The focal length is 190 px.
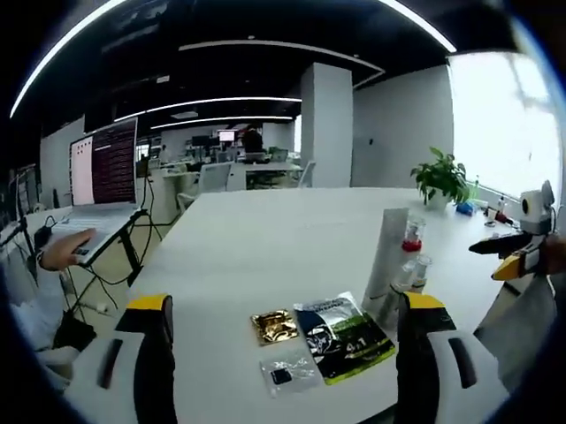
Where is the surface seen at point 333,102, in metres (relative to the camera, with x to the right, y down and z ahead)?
(0.813, -1.894, 2.762)

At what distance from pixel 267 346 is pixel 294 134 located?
5.629 meters

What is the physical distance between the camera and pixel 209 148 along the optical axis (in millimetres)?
4681

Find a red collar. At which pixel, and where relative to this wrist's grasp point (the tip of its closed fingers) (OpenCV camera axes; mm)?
[409, 246], offset (195, 4, 121)

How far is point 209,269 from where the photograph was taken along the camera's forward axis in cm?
39.5

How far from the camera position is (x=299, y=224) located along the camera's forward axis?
2.159 feet

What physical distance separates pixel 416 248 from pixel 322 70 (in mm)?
3441

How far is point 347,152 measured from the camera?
121.59 inches

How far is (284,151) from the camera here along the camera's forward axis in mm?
3995

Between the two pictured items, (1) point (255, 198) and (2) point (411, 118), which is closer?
(1) point (255, 198)

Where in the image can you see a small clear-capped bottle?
(410, 273)

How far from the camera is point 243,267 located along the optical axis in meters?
0.414

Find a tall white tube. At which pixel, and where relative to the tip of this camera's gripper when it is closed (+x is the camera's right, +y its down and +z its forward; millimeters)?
(385, 266), offset (152, 33, 123)

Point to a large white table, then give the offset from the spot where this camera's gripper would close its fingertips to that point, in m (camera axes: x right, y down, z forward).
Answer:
(265, 238), offset (-0.060, 0.031, 0.430)

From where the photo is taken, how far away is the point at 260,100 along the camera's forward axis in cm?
476.4

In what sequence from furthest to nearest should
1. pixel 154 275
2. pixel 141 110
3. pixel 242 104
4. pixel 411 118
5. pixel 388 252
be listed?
pixel 242 104, pixel 141 110, pixel 411 118, pixel 154 275, pixel 388 252

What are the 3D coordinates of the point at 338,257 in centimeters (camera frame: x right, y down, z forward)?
(13.1, 11.7, 45.5)

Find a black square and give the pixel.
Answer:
(285, 376)

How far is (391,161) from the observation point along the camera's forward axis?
113.82 inches

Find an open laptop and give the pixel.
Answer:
(98, 181)

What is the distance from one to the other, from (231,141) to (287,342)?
17.598 feet

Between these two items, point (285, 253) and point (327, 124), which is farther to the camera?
point (327, 124)

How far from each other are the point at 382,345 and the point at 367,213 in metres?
0.650
